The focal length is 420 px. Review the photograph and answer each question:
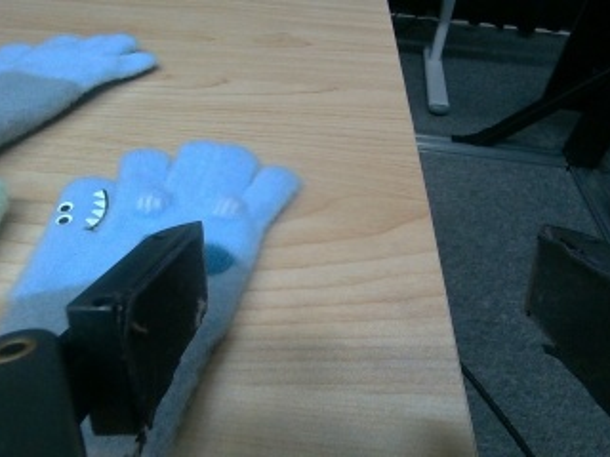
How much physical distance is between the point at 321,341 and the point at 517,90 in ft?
5.800

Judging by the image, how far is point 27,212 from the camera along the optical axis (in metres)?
0.168

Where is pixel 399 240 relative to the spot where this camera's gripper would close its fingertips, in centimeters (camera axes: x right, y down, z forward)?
(2.3, -0.2, 5.1)

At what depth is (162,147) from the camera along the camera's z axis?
0.658 feet

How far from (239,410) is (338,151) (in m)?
0.129

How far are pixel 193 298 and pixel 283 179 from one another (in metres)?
0.094

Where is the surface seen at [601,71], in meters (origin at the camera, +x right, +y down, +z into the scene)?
(0.783, -0.416, 1.049)

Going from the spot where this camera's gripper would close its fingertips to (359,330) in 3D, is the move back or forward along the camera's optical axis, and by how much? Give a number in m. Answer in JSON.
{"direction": "forward", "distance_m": 0.023}

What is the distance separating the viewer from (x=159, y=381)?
7.4 cm

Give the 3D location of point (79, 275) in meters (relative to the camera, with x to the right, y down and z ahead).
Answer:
(-0.071, 0.015, 0.133)

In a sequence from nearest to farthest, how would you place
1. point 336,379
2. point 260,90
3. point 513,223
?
point 336,379 < point 260,90 < point 513,223

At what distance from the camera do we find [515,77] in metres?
1.661

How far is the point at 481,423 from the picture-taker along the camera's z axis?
2.344ft

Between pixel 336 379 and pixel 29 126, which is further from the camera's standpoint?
pixel 29 126

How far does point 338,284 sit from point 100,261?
0.080 metres

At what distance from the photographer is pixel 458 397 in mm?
120

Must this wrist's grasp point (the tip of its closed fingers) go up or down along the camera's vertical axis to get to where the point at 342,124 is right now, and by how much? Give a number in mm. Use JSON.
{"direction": "up", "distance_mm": 62}

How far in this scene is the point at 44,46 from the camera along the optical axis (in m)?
0.251

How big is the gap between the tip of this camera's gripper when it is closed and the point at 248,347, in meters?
0.048

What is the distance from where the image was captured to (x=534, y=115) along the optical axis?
115.4 cm

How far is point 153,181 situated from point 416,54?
1830 millimetres

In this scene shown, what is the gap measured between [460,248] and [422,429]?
95.7 cm

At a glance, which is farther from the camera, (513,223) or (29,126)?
(513,223)

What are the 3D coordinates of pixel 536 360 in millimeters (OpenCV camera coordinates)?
(465, 266, 805)

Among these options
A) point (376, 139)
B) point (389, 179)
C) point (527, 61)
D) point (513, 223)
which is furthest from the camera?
point (527, 61)

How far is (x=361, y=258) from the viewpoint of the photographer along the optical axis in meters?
0.156

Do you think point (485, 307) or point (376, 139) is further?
point (485, 307)
